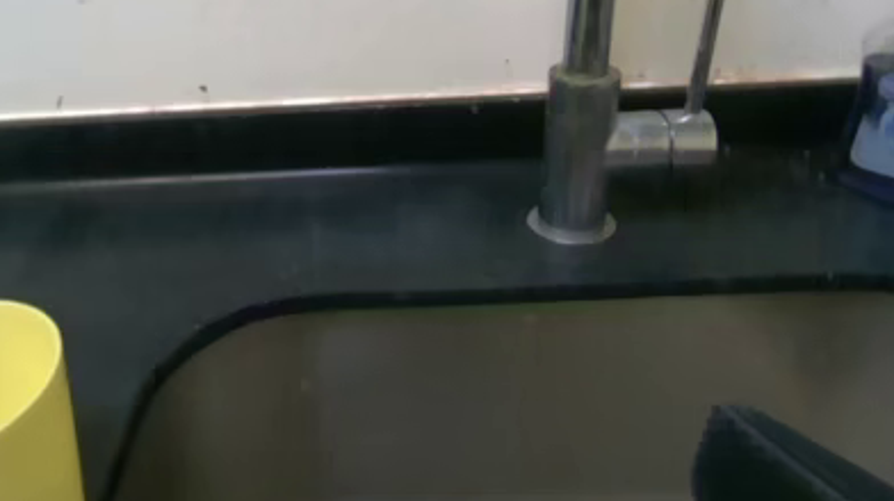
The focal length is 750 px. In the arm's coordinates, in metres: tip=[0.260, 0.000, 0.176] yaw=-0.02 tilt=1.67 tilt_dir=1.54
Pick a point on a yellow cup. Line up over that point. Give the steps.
Yellow cup: pixel (28, 474)
Where the gripper would land: below the image
Offset right in the image ≈ -0.114 m
Offset up in the image ≈ 0.078 m
Image right, in the arm's axes = (cos(yaw), sin(yaw)) = (cos(-0.02), sin(-0.02)) = (1.000, -0.020)
Image up, in the arm's axes = (-sin(yaw), cos(yaw)) = (0.020, 1.000)
Move = offset right × image right + offset up × image up = -0.114 × (1.000, -0.020) + 0.078 × (0.020, 1.000) = (-0.112, 0.080) m
Goal = tip + move = (0.260, 0.000) + (-0.112, 0.080) = (0.148, 0.080) m
Distance to move = √((-0.112)² + 0.080²) = 0.138 m
Lined up to begin with (within 0.02 m)? 0.138 ≥ 0.02, so no
